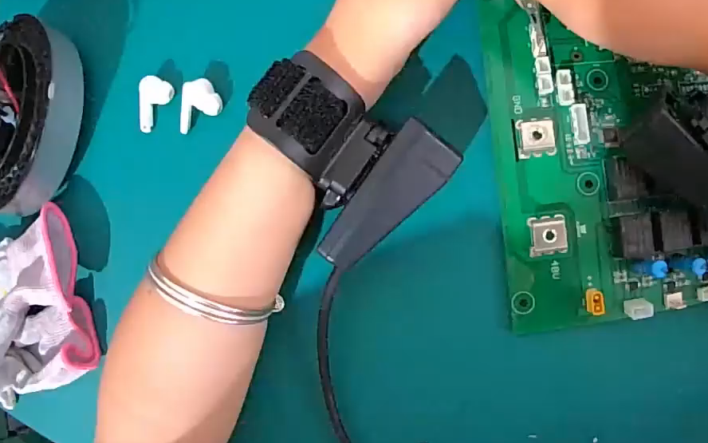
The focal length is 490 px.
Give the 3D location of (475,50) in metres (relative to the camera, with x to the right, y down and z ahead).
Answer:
(0.057, -0.082, 0.219)

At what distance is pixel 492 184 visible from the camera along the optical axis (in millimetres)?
216

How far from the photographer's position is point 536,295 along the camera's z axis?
209mm

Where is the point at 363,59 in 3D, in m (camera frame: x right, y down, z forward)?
(0.002, -0.060, 0.177)

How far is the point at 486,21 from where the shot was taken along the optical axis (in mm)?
216

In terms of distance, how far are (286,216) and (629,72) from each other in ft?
0.56

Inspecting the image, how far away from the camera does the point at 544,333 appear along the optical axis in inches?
8.23

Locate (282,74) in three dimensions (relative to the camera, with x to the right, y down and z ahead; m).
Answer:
(-0.027, -0.052, 0.170)

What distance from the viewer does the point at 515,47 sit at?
21.2 cm

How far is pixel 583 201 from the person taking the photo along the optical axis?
0.20 meters

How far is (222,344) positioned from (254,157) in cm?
8.2

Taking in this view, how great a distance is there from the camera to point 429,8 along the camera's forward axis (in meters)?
0.17

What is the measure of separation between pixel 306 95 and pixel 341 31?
3.0 centimetres

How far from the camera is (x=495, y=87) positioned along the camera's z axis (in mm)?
215

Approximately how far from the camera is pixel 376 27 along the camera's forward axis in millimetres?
172
